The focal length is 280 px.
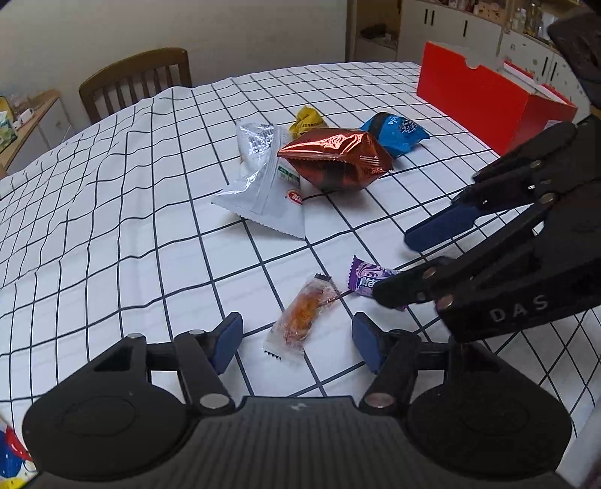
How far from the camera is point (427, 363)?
0.085 m

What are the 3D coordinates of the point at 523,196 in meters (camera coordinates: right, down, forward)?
(0.122, -0.029, 0.113)

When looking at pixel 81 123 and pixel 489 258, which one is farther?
pixel 81 123

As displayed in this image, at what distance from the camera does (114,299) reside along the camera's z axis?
17.9 cm

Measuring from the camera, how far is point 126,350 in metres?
0.076

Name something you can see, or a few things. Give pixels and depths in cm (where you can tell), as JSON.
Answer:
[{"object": "crinkled copper foil bag", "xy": [334, 158], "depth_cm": 18.7}, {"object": "yellow wrapper", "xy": [306, 120], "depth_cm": 26.1}, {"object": "white grid-checked tablecloth", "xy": [113, 211], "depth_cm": 23.7}, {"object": "blue packet", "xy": [396, 132], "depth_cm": 24.9}, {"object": "orange snack", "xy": [299, 320], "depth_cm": 16.5}, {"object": "clear plastic pouch", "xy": [263, 188]}]

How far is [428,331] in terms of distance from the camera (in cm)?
16.4

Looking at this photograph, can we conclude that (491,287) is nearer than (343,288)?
Yes

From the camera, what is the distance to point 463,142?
312 mm

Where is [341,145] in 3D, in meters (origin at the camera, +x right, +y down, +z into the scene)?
(0.032, -0.075, 0.190)

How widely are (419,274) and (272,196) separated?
0.127 meters

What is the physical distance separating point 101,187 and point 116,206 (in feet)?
0.176

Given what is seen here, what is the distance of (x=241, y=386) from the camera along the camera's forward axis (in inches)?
5.79

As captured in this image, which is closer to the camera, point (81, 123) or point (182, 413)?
point (182, 413)

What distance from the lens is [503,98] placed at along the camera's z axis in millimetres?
252

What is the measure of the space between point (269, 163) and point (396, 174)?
132 mm

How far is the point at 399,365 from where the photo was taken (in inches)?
2.82

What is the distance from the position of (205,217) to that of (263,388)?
0.147 meters
